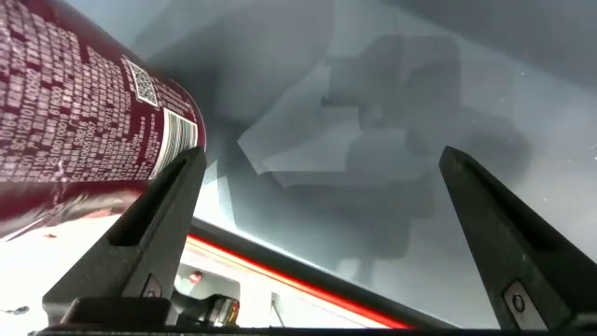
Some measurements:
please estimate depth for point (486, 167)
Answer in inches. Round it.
~6 inches
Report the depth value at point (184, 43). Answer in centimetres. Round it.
~16 centimetres
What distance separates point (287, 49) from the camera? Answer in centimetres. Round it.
~16 centimetres
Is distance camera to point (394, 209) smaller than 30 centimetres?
yes
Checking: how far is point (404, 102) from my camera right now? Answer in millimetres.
~161 millimetres
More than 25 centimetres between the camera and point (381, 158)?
no
